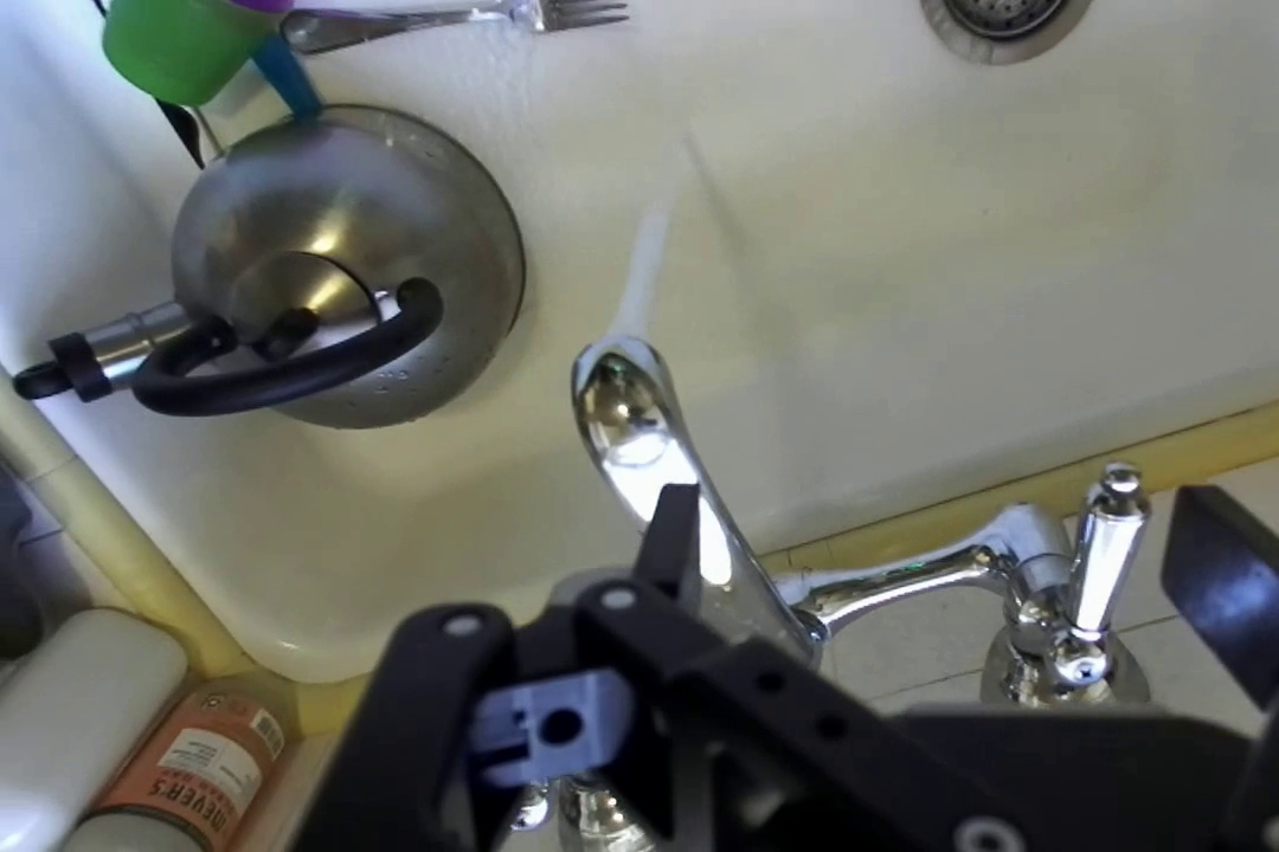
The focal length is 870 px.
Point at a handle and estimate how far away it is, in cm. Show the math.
Pixel: (1118, 507)
Opposite edges: (1078, 542), (1133, 561)
Span in pixels = √((1133 - 1078)² + (561 - 542)²) = 58 px
Physical span ≈ 1.7 cm
Distance = focal length · physical span / span in pixels = 870 · 1.7 / 58 = 25.5 cm
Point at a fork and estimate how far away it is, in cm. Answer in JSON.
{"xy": [323, 37], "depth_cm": 52.2}
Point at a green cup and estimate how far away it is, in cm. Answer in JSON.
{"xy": [181, 43], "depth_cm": 47.3}
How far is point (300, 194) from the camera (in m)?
0.474
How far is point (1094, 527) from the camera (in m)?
0.266
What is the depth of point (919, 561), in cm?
35.0
